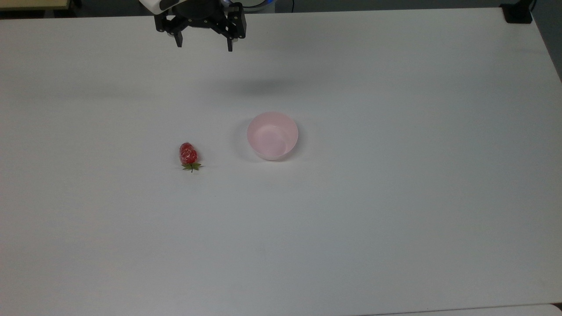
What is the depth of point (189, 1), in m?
0.56
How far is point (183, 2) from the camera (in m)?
0.57
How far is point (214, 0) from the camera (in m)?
0.59
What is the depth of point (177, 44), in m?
0.71
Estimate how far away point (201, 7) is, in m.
0.58
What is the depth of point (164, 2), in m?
0.52
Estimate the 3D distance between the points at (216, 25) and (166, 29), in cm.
9.6
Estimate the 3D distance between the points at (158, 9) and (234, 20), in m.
0.14
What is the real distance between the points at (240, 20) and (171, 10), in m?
0.11
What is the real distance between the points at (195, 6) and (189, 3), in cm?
1.1
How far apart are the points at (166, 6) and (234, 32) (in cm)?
16.2
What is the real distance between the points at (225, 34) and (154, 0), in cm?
17.5
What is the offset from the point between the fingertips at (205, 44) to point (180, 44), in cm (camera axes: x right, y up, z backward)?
-4.3, -0.3, 1.2
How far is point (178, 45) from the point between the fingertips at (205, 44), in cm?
4.9
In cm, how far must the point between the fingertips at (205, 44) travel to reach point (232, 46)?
5.2
